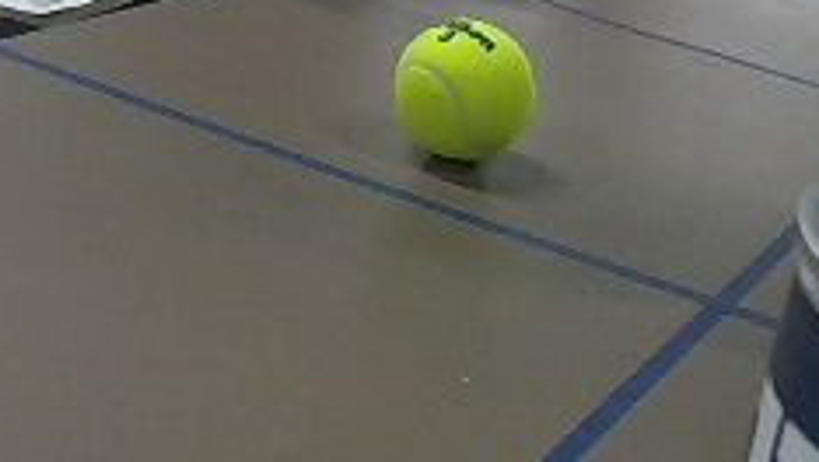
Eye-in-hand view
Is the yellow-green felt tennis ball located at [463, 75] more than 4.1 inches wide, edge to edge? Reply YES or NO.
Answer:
NO
